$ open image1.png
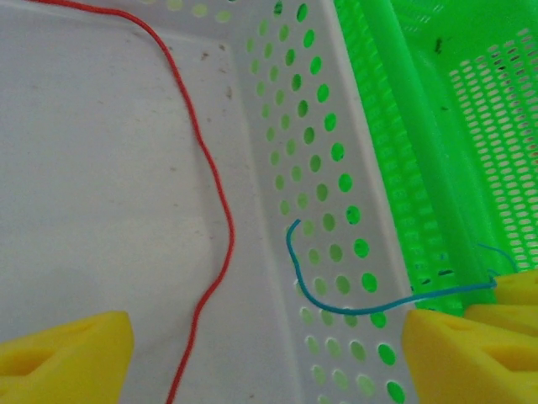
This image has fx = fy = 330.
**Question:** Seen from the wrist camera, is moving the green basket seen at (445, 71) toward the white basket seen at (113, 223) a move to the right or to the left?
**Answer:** Left

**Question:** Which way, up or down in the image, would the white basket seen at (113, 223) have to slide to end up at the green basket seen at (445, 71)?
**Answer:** Up

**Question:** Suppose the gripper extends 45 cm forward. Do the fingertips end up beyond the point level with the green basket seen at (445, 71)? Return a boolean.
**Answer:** True

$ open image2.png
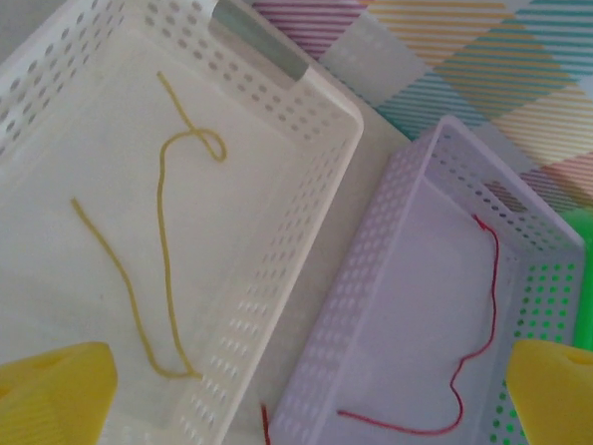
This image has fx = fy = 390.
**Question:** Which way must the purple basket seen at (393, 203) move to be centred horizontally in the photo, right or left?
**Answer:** Left

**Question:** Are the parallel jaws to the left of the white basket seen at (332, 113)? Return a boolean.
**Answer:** True

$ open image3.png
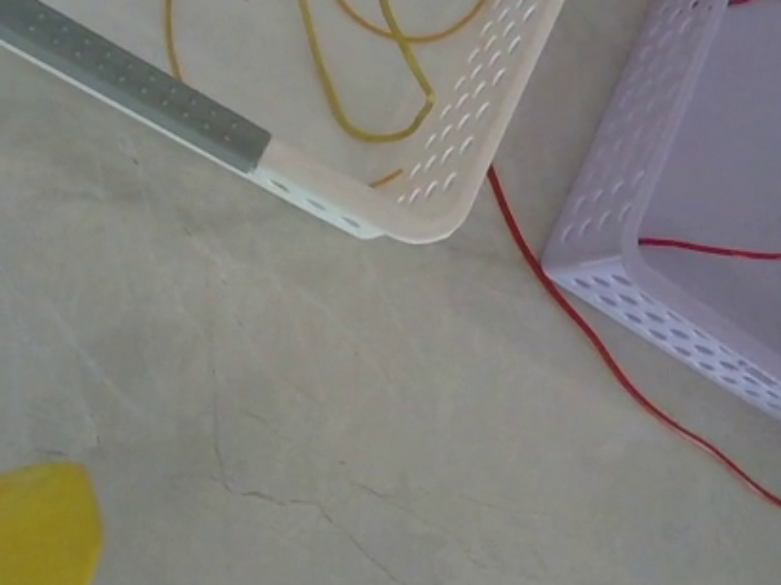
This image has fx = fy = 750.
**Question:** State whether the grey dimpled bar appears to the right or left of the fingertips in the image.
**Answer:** Left

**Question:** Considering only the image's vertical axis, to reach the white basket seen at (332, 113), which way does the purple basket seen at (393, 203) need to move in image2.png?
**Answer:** Up

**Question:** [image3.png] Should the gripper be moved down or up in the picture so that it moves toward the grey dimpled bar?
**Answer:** Up

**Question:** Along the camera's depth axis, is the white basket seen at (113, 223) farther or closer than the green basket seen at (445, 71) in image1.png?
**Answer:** Closer

